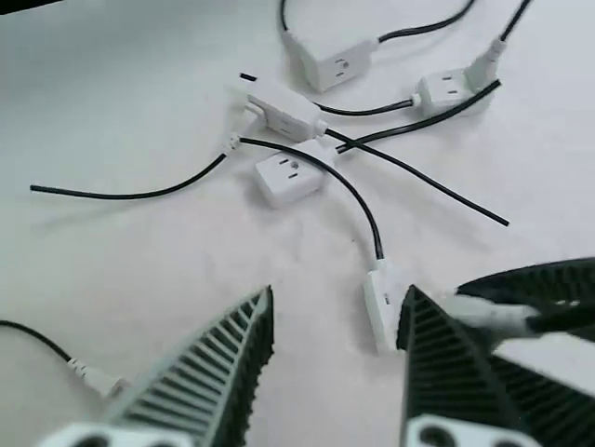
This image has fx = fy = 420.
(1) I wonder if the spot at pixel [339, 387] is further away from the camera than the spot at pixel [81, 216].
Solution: no
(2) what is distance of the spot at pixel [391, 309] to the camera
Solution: 10.0 inches
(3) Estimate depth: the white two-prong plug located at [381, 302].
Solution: 10.0 inches
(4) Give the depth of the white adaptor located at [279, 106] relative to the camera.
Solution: 11.2 inches
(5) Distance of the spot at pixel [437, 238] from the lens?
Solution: 10.9 inches
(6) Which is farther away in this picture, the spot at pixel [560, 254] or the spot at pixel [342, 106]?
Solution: the spot at pixel [342, 106]
